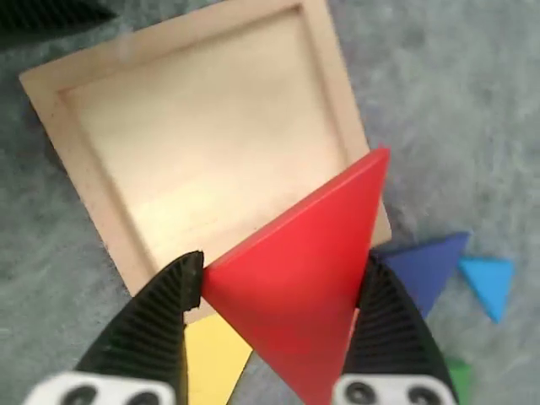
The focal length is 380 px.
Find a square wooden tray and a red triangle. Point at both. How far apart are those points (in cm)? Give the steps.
Square wooden tray: at (191, 126), depth ≈ 16.5 cm
Red triangle: at (283, 287), depth ≈ 11.9 cm
Gap across the image ≈ 7.1 cm
Depth gap = 16.5 - 11.9 = 4.6 cm
Straight-line distance = √(gap across the image² + depth gap²) = √(7.1² + 4.6²) = 8.5 cm
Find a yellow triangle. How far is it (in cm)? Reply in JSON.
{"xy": [218, 353], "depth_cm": 18.7}
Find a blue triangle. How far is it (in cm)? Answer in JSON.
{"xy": [488, 276], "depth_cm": 20.3}
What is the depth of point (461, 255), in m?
0.208
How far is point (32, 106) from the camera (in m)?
0.153
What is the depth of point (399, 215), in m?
0.196
